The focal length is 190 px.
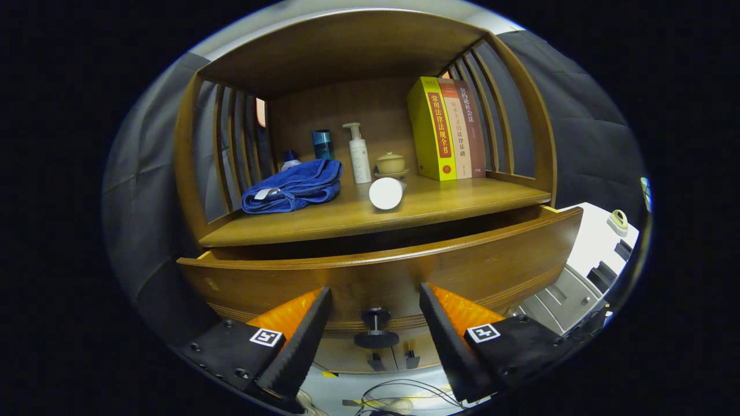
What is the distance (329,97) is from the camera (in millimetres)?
444

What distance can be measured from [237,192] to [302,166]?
161mm

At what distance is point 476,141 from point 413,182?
181mm

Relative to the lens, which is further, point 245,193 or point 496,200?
point 245,193

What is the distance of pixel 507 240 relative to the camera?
0.128 m

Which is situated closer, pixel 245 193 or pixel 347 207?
pixel 347 207

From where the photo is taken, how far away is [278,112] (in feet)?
1.467

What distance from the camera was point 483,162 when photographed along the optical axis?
360 millimetres

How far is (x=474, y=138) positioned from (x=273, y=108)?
58.2 cm

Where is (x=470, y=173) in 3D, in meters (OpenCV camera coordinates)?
(0.209, -0.107, 0.368)

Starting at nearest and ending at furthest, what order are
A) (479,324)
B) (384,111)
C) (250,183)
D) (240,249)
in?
(479,324) < (240,249) < (250,183) < (384,111)

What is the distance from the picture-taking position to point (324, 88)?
1.415 ft

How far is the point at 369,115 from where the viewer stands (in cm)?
47.1

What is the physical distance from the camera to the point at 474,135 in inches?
13.30

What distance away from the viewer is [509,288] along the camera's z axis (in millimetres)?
145

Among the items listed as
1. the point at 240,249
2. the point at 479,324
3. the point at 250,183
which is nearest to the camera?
the point at 479,324

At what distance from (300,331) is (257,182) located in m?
0.450

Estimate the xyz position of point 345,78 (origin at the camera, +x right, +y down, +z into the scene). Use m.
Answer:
(-0.086, -0.464, 0.409)

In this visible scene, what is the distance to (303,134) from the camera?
1.576 feet

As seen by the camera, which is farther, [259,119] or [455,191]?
[259,119]

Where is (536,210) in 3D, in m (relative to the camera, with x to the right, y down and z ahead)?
(0.246, -0.009, 0.211)

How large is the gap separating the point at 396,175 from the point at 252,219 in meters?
0.342

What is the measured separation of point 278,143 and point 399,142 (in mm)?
362
